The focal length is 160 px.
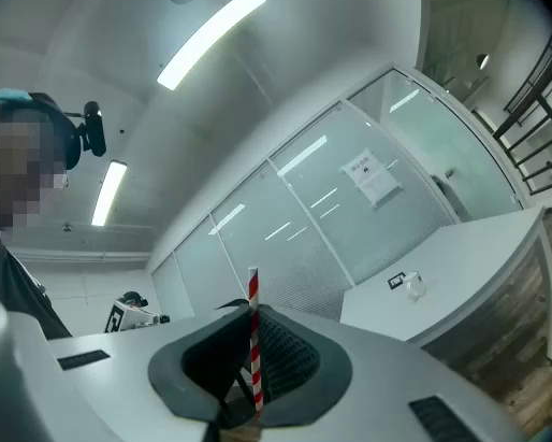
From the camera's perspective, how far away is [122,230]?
2359 millimetres

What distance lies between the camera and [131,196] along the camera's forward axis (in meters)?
2.272

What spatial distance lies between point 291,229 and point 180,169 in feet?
7.315

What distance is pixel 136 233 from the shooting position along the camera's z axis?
263.9cm

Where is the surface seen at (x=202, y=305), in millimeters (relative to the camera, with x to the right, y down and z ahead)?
(-1028, 1226, 2004)

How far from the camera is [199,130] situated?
2.176 m

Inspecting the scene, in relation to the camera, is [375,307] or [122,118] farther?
[122,118]

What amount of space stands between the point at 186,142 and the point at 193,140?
0.126 metres

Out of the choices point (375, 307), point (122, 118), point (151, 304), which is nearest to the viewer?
point (375, 307)

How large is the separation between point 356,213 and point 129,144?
3.087m

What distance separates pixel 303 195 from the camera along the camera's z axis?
1.655m

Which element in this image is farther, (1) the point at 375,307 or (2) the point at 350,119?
(2) the point at 350,119

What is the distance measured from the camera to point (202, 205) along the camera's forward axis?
2.199 metres

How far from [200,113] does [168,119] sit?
486 millimetres

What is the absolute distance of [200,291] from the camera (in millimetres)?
2048

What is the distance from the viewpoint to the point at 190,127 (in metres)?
2.071

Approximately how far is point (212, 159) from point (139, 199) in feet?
5.533

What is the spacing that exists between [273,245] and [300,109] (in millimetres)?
1655

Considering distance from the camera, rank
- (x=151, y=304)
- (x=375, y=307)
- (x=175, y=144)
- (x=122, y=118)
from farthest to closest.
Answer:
1. (x=151, y=304)
2. (x=175, y=144)
3. (x=122, y=118)
4. (x=375, y=307)

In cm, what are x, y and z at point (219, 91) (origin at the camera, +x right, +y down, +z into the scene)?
(-75.1, -186.6, 188.4)

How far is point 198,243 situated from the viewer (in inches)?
85.60

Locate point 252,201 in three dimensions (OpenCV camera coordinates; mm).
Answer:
(-269, -229, 1882)

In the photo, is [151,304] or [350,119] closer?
[350,119]
